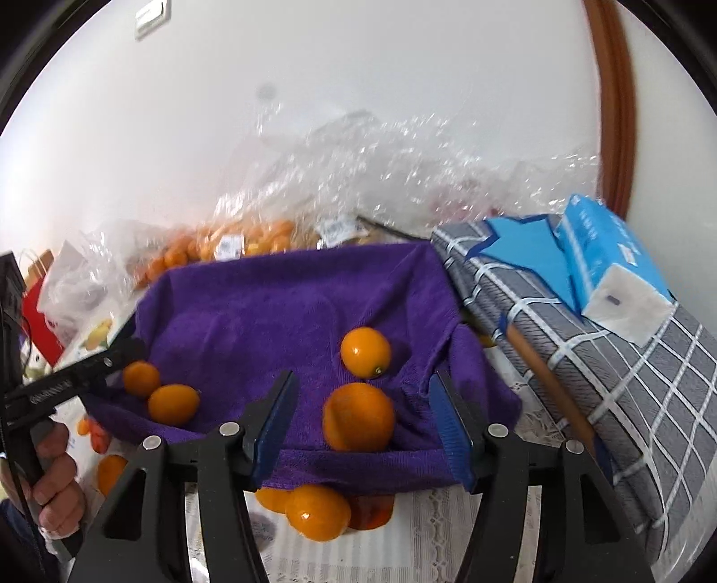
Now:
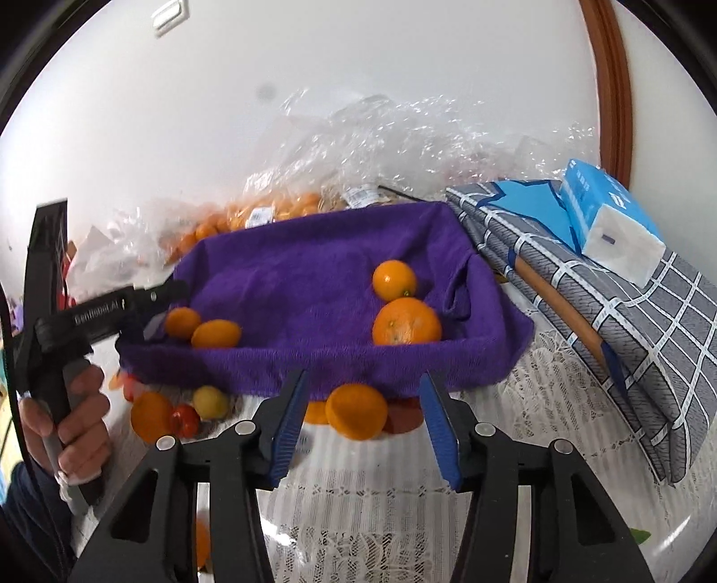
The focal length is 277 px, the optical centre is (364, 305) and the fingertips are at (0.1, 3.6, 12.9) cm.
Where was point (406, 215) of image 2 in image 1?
[385, 259]
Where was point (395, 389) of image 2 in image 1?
[360, 488]
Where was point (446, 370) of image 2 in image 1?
[417, 476]
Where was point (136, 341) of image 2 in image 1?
[98, 393]
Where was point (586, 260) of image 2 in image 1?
[586, 323]
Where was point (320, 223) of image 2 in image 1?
[289, 263]
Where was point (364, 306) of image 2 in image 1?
[331, 377]
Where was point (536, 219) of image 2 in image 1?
[532, 269]
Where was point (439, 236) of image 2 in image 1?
[421, 289]
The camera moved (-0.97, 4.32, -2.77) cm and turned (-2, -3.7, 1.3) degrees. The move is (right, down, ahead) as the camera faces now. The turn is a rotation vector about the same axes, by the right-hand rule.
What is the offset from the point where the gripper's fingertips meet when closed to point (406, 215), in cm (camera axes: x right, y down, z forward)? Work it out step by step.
Match in image 1: (385, 259)
Lens distortion: too large to triangulate
Depth ≈ 28.7 cm
Right of the camera ≈ 4.6 cm
Down from the camera ≈ -9.8 cm
Offset = (right, down, depth) - fingertips = (4.6, -9.8, 28.7) - (0.1, 3.6, 12.9) = (4.5, -13.4, 15.8) cm
Between the fingers? no
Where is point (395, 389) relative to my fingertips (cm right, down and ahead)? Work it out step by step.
Match in image 1: (360, 488)
Lens distortion: too large to triangulate
Depth ≈ 15.1 cm
Right of the camera = (x - centre x) * depth / focal length = (395 - 364) * 15.1 / 277 = 1.7 cm
Down from the camera = (y - centre y) * depth / focal length = (389 - 305) * 15.1 / 277 = 4.6 cm
Offset = (right, down, depth) - fingertips = (1.7, 4.6, 15.1) - (0.1, 3.6, 12.9) = (1.6, 1.0, 2.2) cm
Between the fingers? no
